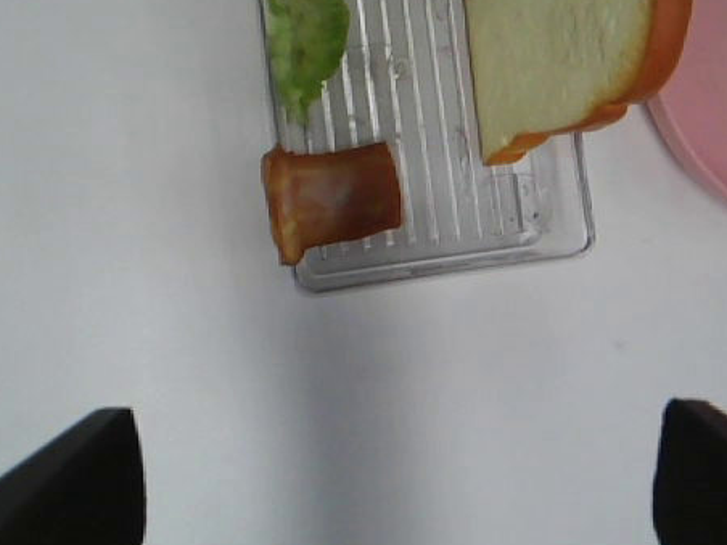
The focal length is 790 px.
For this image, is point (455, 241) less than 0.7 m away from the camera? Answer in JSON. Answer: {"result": true}
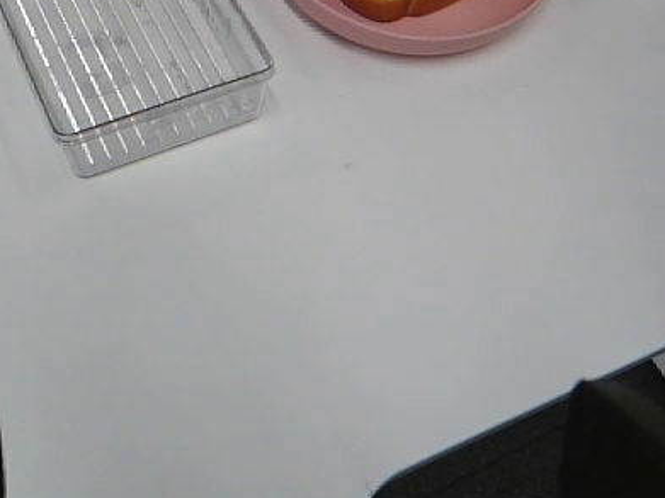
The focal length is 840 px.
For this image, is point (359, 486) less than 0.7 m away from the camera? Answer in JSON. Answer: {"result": true}
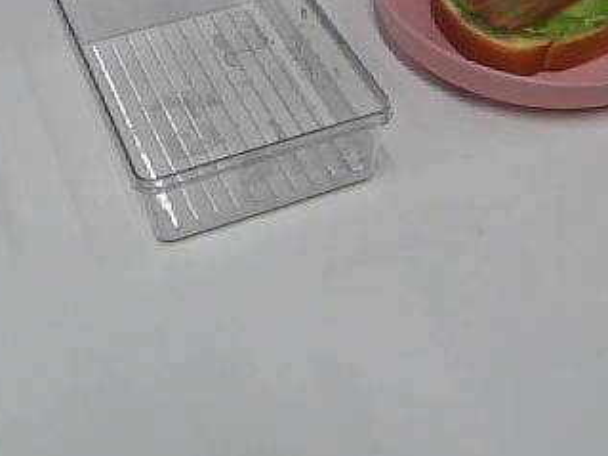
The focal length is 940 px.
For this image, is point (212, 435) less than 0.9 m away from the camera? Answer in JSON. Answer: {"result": true}
